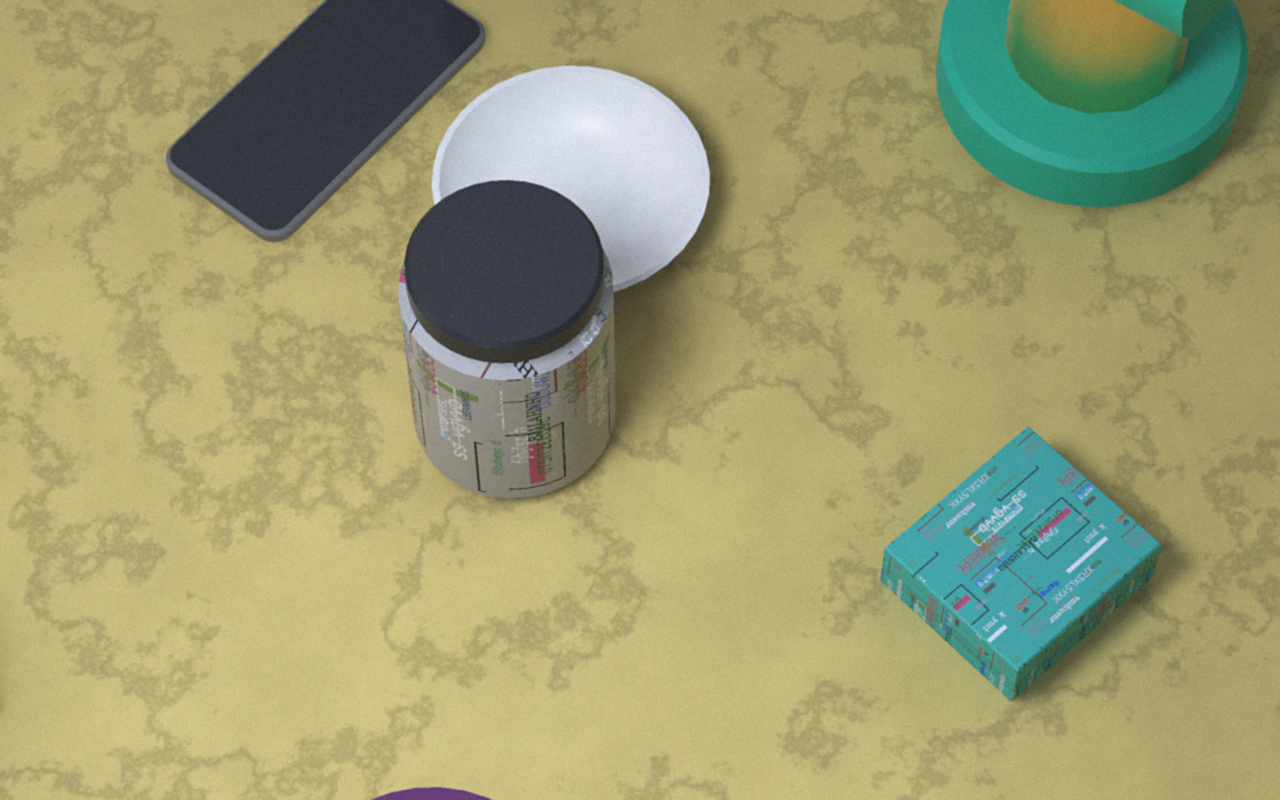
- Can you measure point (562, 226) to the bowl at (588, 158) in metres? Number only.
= 0.17
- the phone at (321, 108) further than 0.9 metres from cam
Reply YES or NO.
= YES.
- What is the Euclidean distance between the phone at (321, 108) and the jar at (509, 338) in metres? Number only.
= 0.24
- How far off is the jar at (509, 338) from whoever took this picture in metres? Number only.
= 1.34
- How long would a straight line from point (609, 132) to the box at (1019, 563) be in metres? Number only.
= 0.28
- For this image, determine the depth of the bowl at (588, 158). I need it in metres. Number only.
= 1.53
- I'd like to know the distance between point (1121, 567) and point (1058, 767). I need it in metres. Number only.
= 0.09
